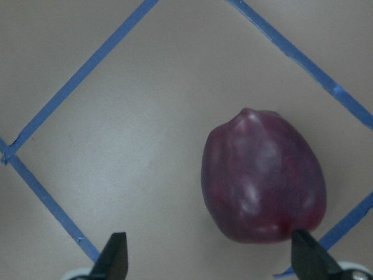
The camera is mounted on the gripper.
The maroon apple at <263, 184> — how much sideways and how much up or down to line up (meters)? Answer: Roughly 0.036 m right and 0.028 m up.
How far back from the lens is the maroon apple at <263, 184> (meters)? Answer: Estimated at 0.171 m.
